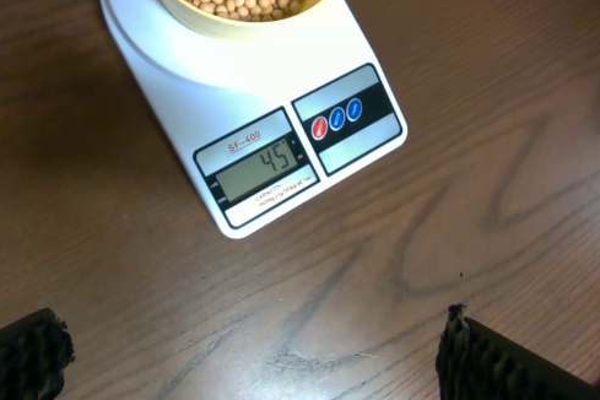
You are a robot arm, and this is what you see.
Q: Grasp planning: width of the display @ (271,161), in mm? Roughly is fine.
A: Maybe 19 mm.
